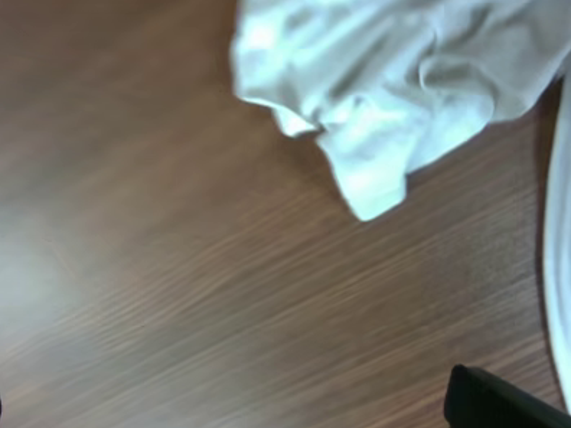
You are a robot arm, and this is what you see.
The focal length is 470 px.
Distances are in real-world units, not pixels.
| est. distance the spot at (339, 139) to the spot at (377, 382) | 15 cm |
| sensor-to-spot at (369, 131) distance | 21 cm |
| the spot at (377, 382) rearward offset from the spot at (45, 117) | 4 cm |
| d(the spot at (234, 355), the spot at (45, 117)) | 17 cm |
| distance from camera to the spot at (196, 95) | 24 cm |
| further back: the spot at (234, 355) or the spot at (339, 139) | the spot at (234, 355) |
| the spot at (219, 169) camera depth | 25 cm |
